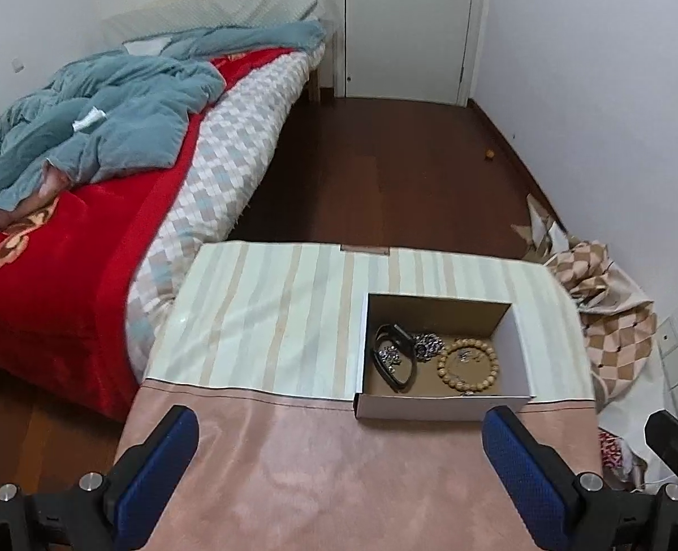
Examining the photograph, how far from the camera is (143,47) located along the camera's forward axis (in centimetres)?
156.2

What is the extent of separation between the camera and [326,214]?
1.292 m

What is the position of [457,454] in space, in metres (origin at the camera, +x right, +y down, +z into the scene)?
(0.127, 0.188, 0.318)

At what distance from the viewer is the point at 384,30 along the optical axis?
181.3 cm

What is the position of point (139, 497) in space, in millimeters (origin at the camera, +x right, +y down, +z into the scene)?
(-50, 53, 62)

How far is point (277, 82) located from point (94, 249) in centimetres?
91.2

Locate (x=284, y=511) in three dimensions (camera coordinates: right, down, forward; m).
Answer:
(-0.054, 0.229, 0.280)

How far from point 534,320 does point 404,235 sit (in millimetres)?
813

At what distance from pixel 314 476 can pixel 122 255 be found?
1.314ft

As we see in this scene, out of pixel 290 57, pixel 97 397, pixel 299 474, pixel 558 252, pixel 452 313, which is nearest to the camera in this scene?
pixel 299 474

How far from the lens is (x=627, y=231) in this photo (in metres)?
0.786

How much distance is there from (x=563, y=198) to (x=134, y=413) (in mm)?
1497

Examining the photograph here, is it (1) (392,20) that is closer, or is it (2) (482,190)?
(2) (482,190)

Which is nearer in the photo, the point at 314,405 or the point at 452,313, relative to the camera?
the point at 314,405

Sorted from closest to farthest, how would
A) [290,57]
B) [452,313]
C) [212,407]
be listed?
[212,407], [452,313], [290,57]

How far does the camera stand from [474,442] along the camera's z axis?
0.326 meters

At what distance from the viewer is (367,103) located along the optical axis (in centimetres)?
211.1

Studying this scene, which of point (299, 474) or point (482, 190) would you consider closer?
point (299, 474)

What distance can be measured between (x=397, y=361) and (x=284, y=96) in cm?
101.8

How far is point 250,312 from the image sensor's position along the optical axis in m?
0.442

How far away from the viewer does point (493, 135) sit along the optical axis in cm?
180.5

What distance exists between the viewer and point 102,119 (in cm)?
63.6

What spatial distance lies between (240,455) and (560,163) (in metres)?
1.475
